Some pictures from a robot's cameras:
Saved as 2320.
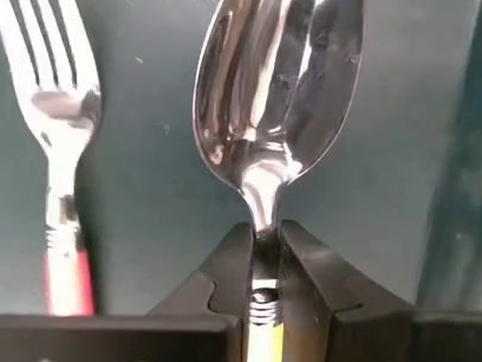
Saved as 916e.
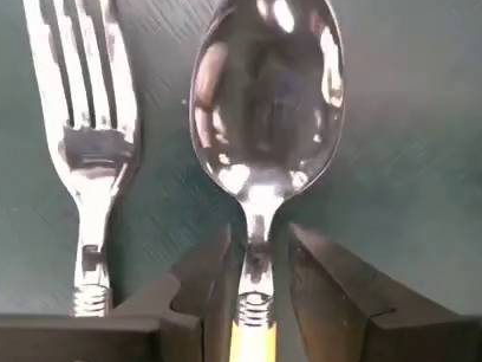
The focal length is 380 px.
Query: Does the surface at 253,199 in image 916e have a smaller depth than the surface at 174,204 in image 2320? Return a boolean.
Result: true
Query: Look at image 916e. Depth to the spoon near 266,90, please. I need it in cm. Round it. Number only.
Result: 10
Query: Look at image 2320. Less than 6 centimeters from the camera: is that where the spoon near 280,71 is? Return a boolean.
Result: false
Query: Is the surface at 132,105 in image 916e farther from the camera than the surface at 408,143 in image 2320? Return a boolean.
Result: false
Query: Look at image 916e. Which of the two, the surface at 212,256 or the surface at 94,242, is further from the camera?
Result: surface at 94,242
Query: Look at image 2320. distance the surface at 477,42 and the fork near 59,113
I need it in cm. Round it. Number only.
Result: 14
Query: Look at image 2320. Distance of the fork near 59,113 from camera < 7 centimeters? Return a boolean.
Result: false
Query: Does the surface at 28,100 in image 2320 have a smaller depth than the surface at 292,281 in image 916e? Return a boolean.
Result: false
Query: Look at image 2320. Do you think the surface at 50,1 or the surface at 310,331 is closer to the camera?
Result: surface at 310,331
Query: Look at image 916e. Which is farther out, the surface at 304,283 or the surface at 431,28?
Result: surface at 431,28
